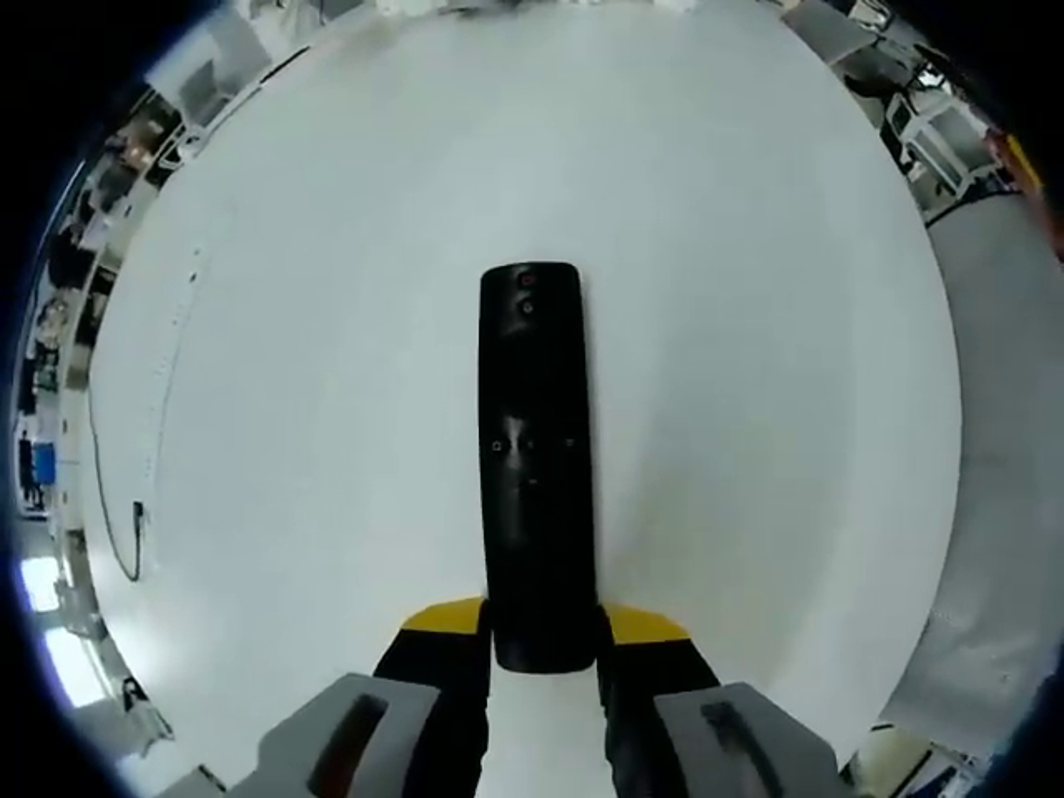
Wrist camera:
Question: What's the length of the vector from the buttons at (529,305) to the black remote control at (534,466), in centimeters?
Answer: 5.2

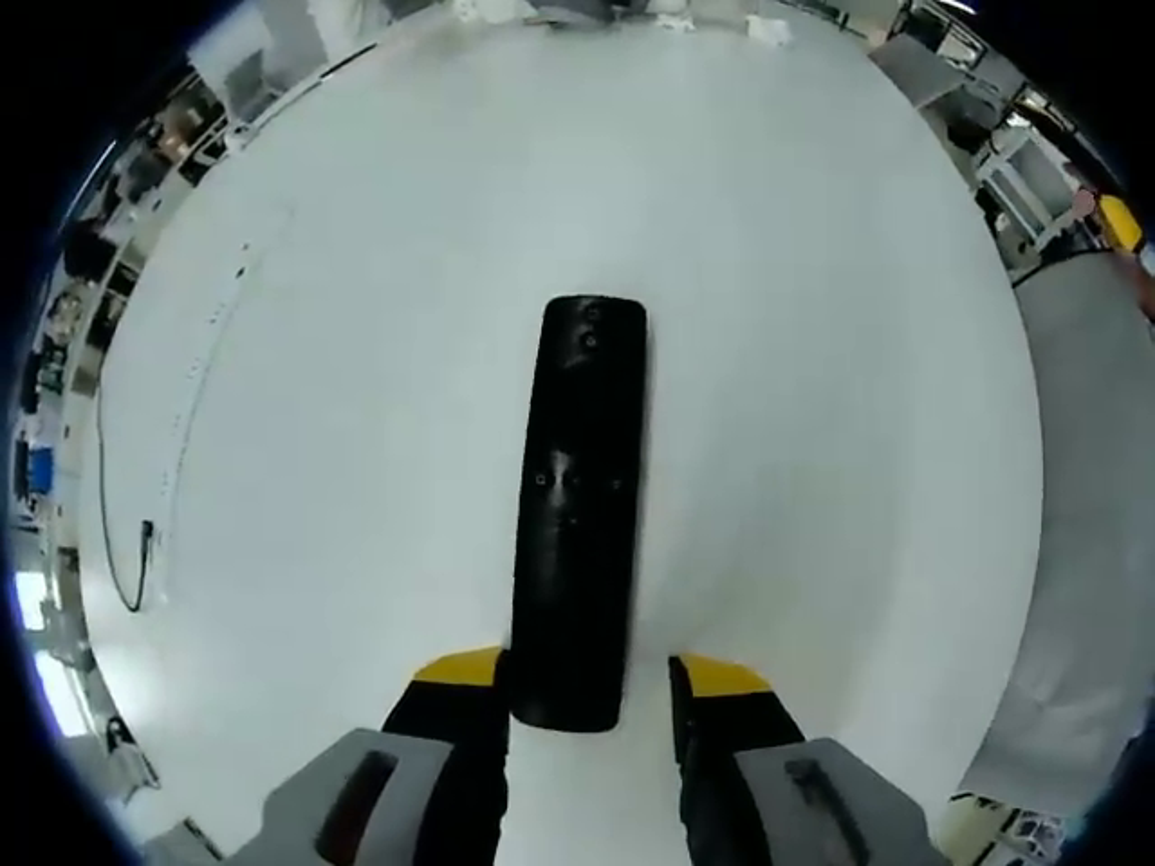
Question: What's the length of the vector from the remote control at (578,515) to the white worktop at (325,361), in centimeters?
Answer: 14.1

